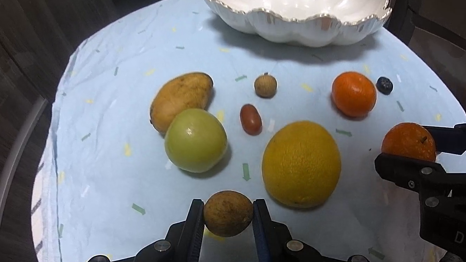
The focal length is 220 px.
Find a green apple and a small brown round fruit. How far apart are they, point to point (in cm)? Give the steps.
Green apple: pixel (195, 140), depth ≈ 14.6 cm
Small brown round fruit: pixel (228, 217), depth ≈ 10.3 cm
Difference in the image plane ≈ 4.5 cm
Depth difference = 14.6 − 10.3 = 4.3 cm
Distance = √(difference in the image plane² + depth difference²) = √(4.5² + 4.3²) = 6.2 cm
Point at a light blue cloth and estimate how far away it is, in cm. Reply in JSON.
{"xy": [118, 70], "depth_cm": 26.6}
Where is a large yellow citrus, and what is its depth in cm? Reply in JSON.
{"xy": [301, 163], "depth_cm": 11.8}
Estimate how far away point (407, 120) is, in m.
0.17
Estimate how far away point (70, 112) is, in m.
0.24
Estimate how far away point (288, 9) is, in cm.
29.3
